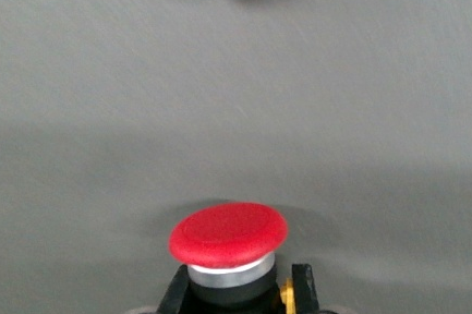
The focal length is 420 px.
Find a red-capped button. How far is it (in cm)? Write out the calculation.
Pixel: (231, 234)
Opposite edges: (171, 235), (286, 235)
Size in the image = 286 − 171 = 115 px
True size ≈ 3.8 cm
Depth = focal length × true size ÷ size in the image = 420 × 3.8 ÷ 115 = 13.9 cm
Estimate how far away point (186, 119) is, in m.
0.155
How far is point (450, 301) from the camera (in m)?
0.168
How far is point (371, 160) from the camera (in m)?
0.158
